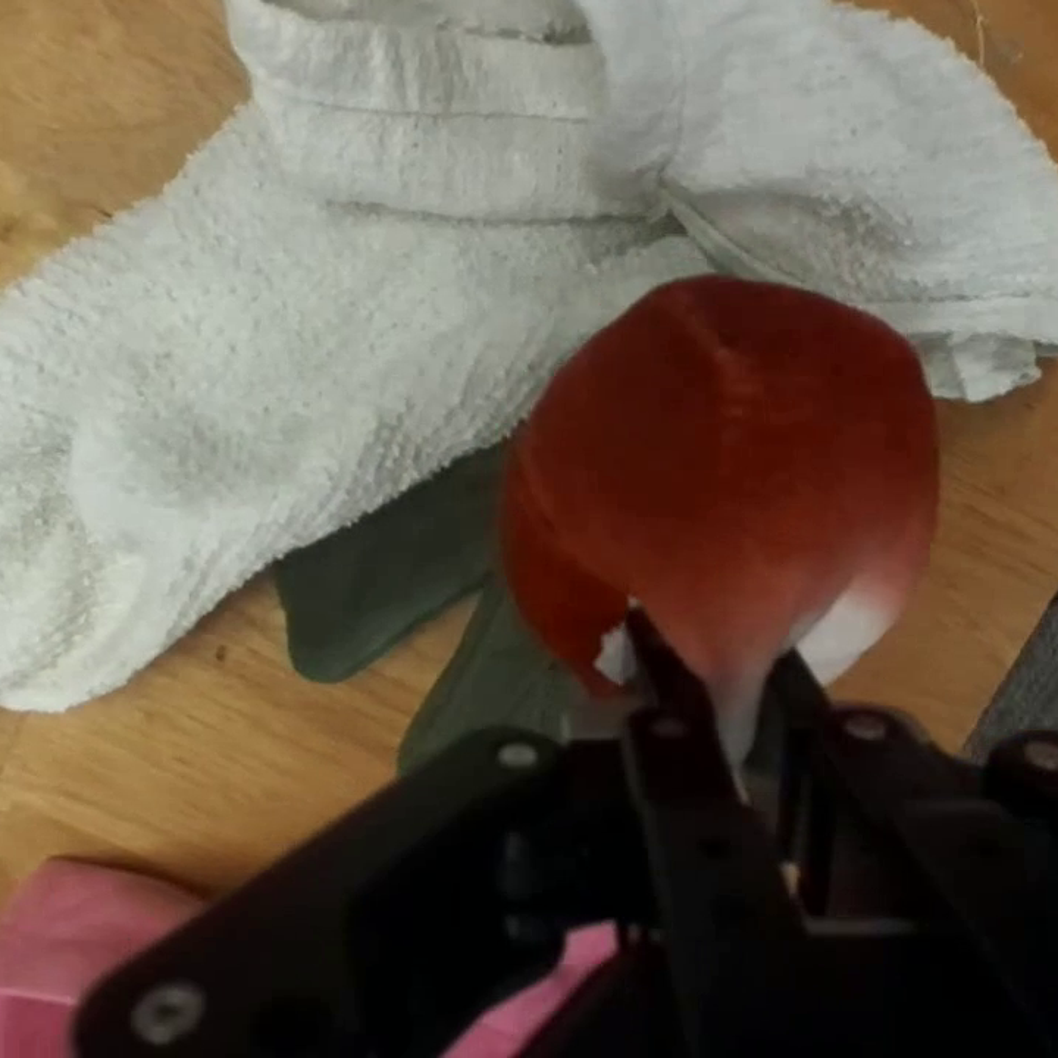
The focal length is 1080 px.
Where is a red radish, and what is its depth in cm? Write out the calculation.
Position in the image: (720, 428)
Edges: (563, 661), (893, 331)
Size in pixels = √((893 − 563)² + (661 − 331)²) = 467 px
Physical size ≈ 7.3 cm
Depth = focal length × physical size / size in pixels = 1080 × 7.3 / 467 = 16.9 cm
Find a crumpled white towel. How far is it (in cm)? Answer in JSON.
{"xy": [155, 412], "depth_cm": 22.7}
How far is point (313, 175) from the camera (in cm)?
21.3
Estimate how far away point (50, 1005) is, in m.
0.275
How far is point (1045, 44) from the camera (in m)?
0.256
